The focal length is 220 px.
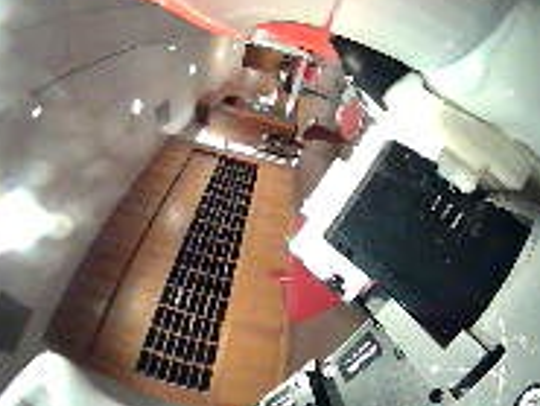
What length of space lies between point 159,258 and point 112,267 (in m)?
0.685

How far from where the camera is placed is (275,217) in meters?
3.850

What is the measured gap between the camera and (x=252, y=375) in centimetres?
219.3

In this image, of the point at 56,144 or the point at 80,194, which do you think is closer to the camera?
the point at 56,144

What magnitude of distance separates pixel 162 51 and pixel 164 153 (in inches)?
79.07

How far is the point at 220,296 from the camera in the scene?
9.176 ft

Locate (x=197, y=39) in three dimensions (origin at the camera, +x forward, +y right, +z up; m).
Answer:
(3.689, -1.397, 3.290)

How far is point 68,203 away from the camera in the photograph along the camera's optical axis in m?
2.084

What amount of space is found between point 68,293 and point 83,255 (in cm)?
62.1

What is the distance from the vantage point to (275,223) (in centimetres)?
377.2

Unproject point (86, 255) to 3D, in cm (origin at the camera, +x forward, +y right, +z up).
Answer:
(255.6, -267.1, -75.6)

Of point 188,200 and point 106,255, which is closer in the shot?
point 106,255

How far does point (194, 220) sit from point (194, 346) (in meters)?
1.886

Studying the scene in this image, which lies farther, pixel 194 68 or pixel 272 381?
pixel 194 68

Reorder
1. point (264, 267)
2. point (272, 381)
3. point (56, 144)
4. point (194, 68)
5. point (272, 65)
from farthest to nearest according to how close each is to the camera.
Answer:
point (272, 65)
point (194, 68)
point (264, 267)
point (272, 381)
point (56, 144)

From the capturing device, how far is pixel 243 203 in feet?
12.895

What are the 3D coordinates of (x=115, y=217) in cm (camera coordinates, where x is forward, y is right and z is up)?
(305.2, -245.5, -21.9)

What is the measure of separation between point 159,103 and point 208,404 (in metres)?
4.520

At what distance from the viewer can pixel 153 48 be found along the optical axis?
2662mm

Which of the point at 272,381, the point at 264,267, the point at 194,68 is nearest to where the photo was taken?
the point at 272,381

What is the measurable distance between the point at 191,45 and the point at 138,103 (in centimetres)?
176.2

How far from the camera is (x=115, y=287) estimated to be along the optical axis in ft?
7.860

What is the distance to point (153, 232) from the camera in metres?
3.094
